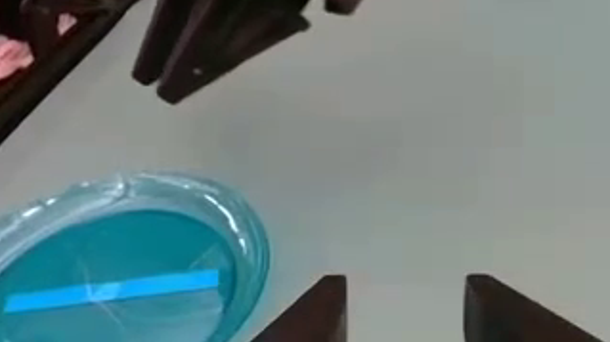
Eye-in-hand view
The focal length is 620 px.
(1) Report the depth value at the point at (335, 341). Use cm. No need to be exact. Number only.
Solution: 8
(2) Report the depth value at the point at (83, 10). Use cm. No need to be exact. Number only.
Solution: 57
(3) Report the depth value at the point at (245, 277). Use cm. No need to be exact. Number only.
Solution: 30
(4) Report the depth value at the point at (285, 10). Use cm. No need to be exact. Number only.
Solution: 29
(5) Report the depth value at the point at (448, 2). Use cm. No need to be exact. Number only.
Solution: 56
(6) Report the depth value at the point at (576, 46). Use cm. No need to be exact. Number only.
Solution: 47
